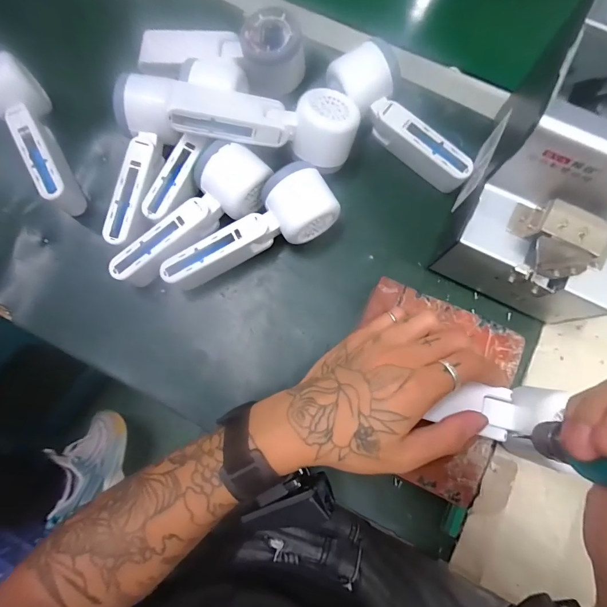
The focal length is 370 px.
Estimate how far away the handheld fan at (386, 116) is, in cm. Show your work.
Opposite edges: (346, 52), (463, 182)
True size ≈ 16.5 cm
Apparent size = sqrt((463 - 346)^2 + (182 - 52)^2) = 175 px
Distance from the camera = focal length * true size / apparent size = 370 * 16.5 / 175 = 34.9 cm
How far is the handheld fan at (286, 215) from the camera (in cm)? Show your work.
Opposite edges: (182, 289), (323, 177)
True size ≈ 16.5 cm
Apparent size = sqrt((323 - 182)^2 + (289 - 177)^2) = 180 px
Distance from the camera = focal length * true size / apparent size = 370 * 16.5 / 180 = 33.9 cm
